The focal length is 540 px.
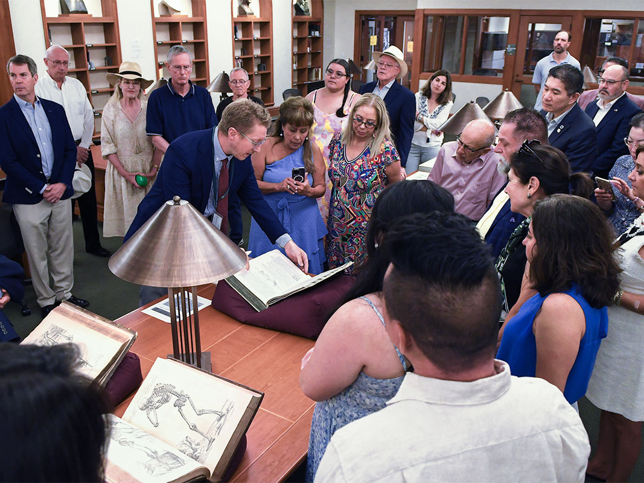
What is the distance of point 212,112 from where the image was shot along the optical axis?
16.0 feet

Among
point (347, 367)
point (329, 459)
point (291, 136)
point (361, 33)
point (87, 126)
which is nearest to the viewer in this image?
point (329, 459)

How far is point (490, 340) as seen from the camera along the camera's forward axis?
991 millimetres

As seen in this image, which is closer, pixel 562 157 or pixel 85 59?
pixel 562 157

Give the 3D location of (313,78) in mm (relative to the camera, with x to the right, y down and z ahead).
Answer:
(-199, -3836, 12796)

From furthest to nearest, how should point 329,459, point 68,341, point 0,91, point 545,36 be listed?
point 545,36, point 0,91, point 68,341, point 329,459

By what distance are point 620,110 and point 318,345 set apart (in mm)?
4236

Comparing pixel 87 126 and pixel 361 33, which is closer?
pixel 87 126

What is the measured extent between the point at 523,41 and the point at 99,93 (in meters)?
8.15

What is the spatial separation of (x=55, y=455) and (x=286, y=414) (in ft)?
3.99

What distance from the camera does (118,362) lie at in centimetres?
185

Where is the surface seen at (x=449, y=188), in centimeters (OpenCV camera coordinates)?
(85, -35, 362)

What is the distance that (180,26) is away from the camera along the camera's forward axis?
898cm

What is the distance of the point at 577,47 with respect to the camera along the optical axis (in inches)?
415

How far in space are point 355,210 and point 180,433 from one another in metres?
2.20

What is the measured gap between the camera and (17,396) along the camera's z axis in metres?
0.68

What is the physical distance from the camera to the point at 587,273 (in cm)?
174

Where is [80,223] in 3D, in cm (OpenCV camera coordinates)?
(-269, -20, 605)

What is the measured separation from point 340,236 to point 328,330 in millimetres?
2325

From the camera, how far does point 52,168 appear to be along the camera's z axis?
399 centimetres

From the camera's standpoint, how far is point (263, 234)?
12.4 ft

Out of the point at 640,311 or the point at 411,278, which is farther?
the point at 640,311

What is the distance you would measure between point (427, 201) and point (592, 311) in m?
0.68
